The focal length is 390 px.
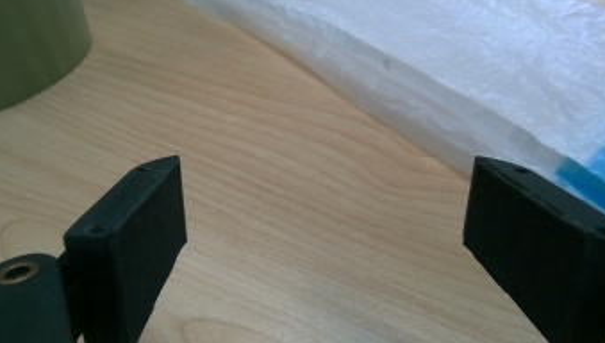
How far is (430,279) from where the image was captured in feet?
0.470

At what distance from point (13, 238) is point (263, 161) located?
0.366 feet

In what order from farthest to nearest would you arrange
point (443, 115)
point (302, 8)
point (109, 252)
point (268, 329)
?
point (302, 8)
point (443, 115)
point (268, 329)
point (109, 252)

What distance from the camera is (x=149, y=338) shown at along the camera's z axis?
12.9 centimetres

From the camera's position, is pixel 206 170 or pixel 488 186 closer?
pixel 488 186

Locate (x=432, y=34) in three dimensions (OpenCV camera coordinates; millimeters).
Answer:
(92, -97, 275)

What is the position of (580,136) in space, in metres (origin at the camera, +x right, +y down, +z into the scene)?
(0.137, -0.017, 0.194)

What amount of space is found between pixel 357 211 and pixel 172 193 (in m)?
0.093

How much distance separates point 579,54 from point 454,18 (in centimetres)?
8.6

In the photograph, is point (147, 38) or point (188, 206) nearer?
point (188, 206)

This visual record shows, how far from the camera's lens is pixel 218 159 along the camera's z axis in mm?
191

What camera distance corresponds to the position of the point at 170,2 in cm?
34.0

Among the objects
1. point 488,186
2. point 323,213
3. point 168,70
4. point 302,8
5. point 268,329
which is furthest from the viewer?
point 302,8

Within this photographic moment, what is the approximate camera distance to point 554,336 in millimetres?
73

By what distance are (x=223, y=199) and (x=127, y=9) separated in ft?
0.828

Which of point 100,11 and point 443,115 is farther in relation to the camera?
point 100,11

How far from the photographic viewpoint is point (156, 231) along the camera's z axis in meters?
0.081

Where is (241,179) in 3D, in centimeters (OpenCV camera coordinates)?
(-2.9, 0.4, 18.2)

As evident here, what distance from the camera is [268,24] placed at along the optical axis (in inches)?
11.75

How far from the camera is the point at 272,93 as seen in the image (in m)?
0.231

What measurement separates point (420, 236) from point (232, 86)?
0.475 ft

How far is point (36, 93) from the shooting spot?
238mm

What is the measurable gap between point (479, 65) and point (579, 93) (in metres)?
0.055
